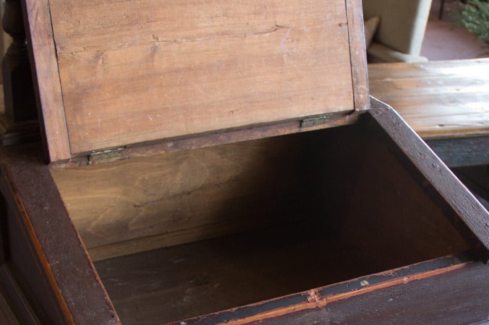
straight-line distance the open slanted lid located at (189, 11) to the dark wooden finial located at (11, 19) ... 0.28 meters.
